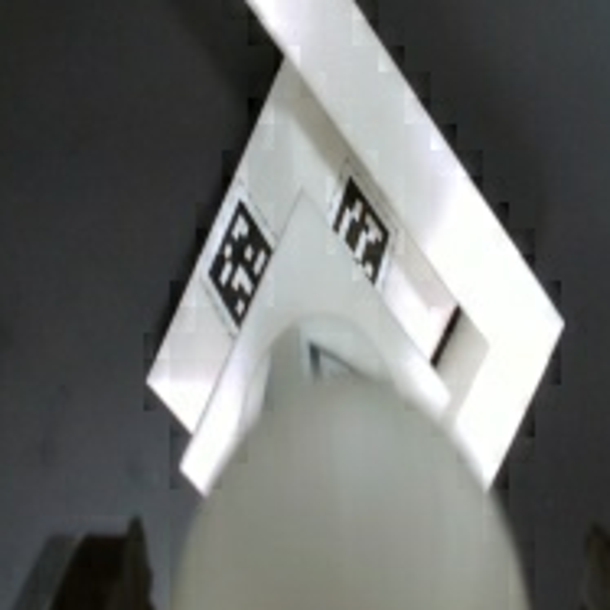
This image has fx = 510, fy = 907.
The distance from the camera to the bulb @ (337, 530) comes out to 71 millimetres.
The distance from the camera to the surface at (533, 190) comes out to 208 millimetres.
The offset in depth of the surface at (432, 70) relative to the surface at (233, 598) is 126 millimetres.
